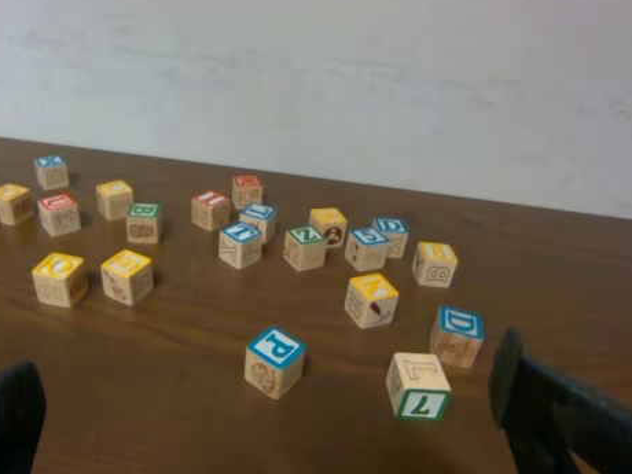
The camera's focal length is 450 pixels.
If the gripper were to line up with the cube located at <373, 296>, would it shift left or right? Right
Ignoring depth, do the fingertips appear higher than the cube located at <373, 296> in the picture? No
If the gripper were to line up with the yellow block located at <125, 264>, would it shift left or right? Left
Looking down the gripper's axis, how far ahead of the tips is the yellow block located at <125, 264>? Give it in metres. 0.248 metres
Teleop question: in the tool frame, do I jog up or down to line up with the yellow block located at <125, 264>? Down
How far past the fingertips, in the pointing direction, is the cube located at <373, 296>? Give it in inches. 9.1 inches
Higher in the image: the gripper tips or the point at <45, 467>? The gripper tips
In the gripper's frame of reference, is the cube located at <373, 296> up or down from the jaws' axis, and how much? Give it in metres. Down: 0.118 metres
